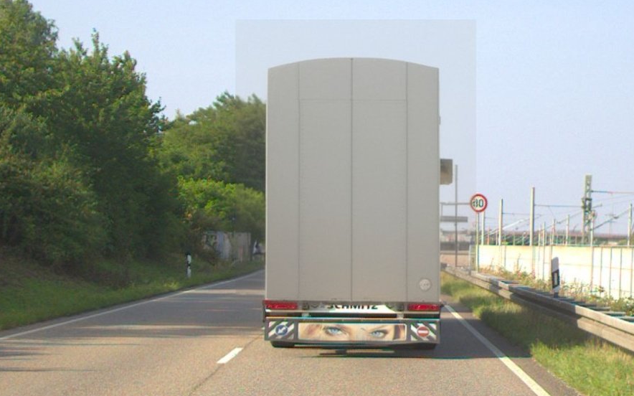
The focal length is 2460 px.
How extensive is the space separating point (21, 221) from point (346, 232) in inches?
1802

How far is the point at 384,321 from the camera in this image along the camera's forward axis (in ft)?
125

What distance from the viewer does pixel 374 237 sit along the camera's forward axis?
1251 inches

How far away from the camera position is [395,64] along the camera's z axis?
3186cm

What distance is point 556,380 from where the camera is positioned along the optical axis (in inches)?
1093

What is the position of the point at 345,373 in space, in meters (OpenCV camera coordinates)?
(0.33, 2.06, 29.03)

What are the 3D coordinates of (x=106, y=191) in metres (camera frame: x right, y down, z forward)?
(-6.76, -0.20, 79.26)

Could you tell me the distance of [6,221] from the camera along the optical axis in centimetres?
7595

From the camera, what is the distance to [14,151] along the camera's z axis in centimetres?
7727

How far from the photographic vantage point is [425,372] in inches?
1148

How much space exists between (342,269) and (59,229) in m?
45.4

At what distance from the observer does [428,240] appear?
3179 centimetres

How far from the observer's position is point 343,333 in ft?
104

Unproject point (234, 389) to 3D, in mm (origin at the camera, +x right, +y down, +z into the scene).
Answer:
(-867, 1989, 25644)
